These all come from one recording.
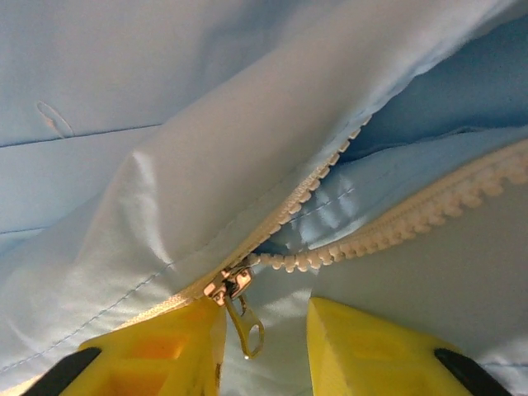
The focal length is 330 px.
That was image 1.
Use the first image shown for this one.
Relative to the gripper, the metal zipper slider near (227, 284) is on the left.
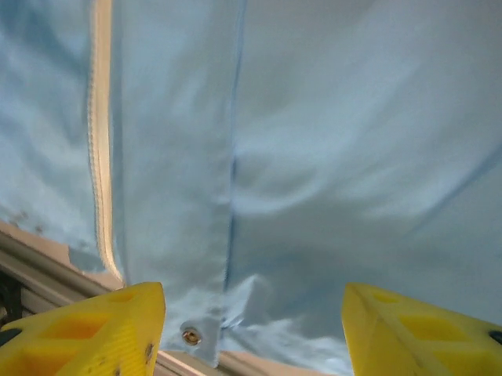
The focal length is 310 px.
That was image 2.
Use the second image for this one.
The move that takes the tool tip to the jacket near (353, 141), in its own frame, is 0.04 meters right, 0.03 meters up and 0.05 meters forward.
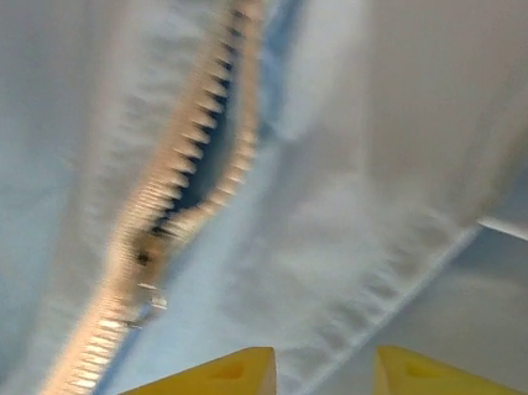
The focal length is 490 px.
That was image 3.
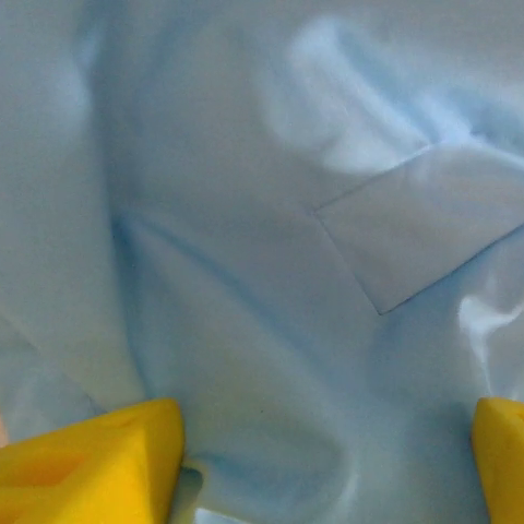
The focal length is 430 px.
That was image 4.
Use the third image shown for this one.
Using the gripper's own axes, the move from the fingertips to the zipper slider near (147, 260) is 0.05 meters left, 0.00 meters up and 0.04 meters forward.
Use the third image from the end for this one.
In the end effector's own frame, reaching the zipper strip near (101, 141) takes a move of 0.08 meters left, 0.02 meters up and 0.08 meters forward.
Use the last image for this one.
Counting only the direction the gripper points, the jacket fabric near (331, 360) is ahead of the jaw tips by 0.01 meters.
